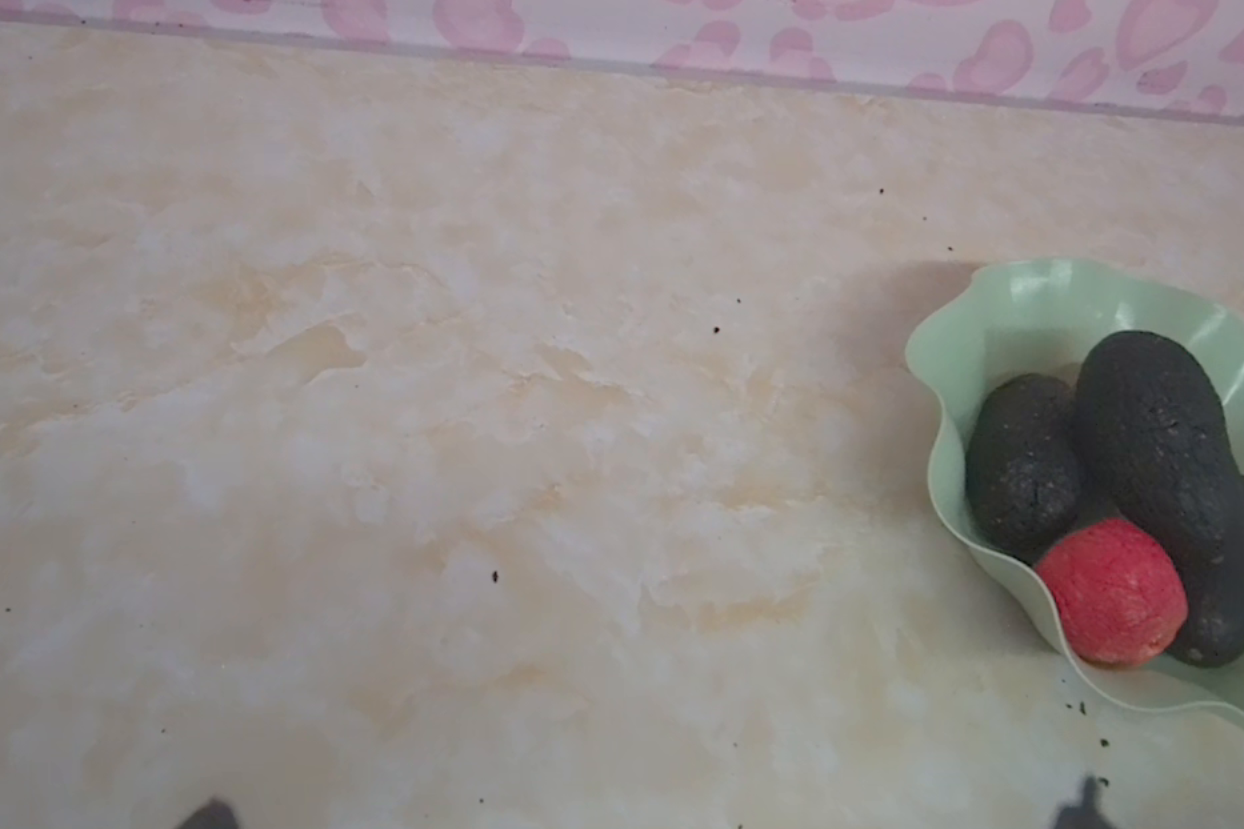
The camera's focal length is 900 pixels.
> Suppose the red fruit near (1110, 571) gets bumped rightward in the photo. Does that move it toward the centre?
No.
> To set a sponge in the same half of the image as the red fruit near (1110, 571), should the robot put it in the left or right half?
Right.
